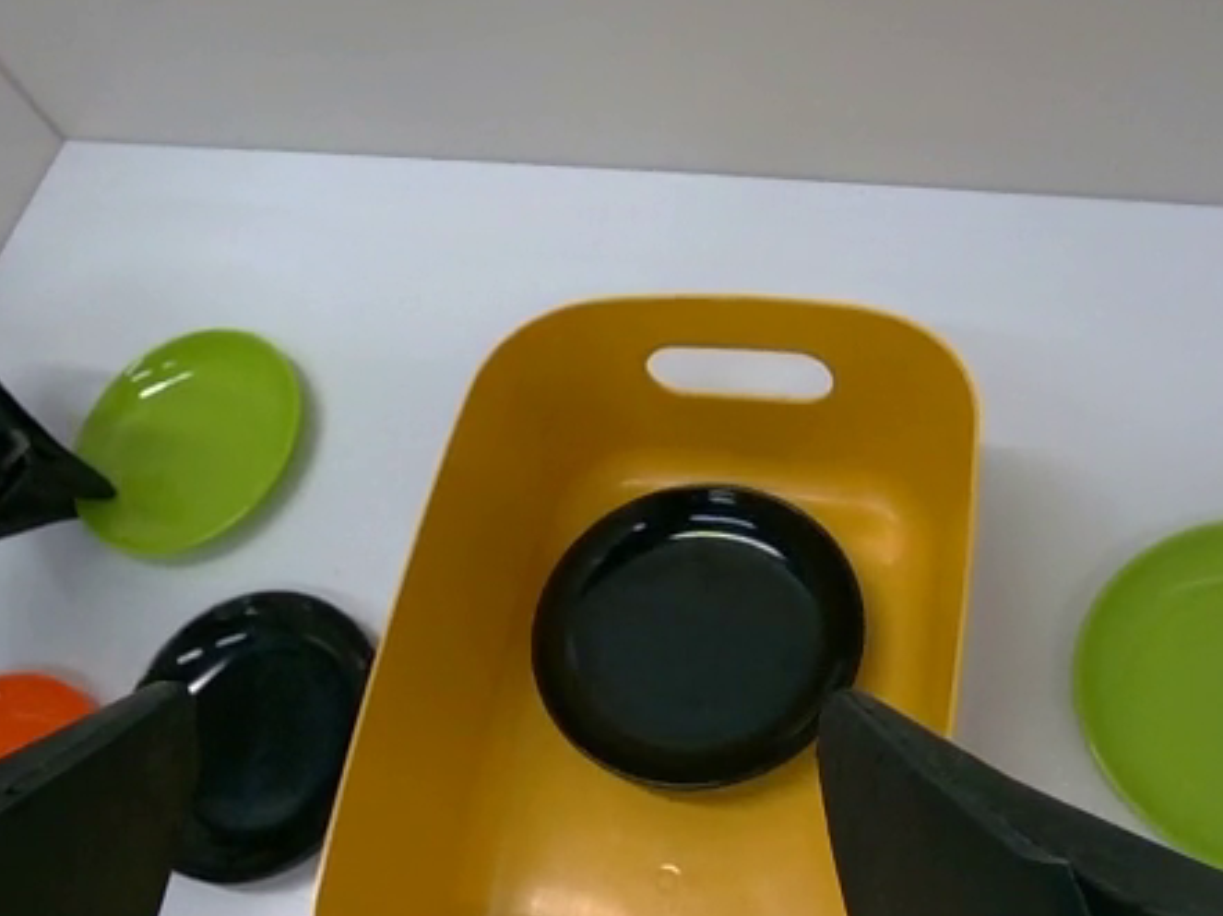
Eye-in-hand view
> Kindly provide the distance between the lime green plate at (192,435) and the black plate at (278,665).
Going straight from the lime green plate at (192,435) to the black plate at (278,665) covers 17.2 cm.
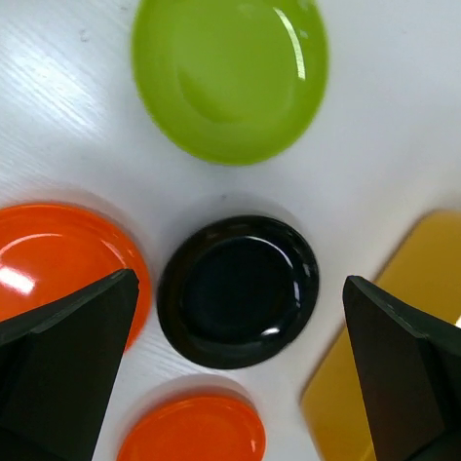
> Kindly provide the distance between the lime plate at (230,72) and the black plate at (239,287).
Going straight from the lime plate at (230,72) to the black plate at (239,287) covers 17.9 cm.
